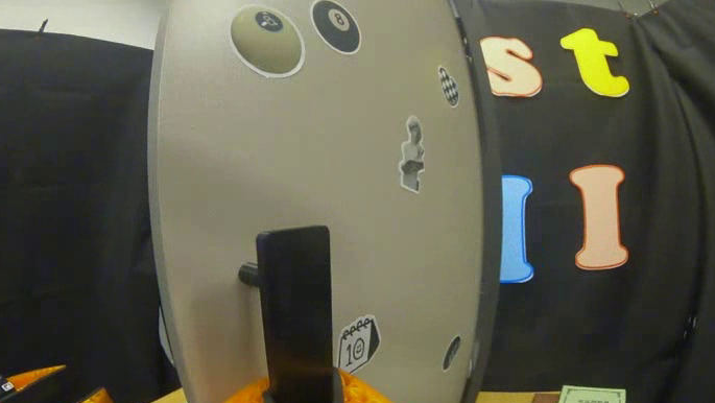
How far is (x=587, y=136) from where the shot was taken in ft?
2.320

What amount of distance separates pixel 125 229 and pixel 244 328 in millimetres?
881

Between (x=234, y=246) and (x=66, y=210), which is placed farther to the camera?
(x=66, y=210)

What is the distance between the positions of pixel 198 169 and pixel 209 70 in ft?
0.163

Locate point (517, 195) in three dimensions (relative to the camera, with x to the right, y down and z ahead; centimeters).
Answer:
(39.7, -2.4, 76.1)

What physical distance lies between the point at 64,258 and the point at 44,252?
0.064 metres

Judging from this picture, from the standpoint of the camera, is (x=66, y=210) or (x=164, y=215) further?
(x=66, y=210)

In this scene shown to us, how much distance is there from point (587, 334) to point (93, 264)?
136.3cm

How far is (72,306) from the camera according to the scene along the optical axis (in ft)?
2.028

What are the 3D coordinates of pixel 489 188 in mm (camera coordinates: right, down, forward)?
(149, -19, 357)

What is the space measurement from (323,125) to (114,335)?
0.979 metres

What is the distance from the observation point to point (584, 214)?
703 millimetres

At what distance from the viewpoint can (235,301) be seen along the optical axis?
0.398ft

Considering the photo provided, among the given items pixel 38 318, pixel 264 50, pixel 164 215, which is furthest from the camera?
pixel 38 318

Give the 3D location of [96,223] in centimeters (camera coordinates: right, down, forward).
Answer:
(-70.4, 5.1, 70.3)

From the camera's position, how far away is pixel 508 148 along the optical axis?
0.775 meters

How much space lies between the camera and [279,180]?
0.474 feet

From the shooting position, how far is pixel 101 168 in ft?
2.381

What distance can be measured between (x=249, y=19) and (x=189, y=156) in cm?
9.0

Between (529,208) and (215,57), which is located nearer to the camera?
(215,57)

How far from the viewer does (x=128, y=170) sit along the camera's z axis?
0.787 m

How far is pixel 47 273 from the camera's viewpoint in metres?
0.576

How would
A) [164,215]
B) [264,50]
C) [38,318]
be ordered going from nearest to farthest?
[164,215] → [264,50] → [38,318]
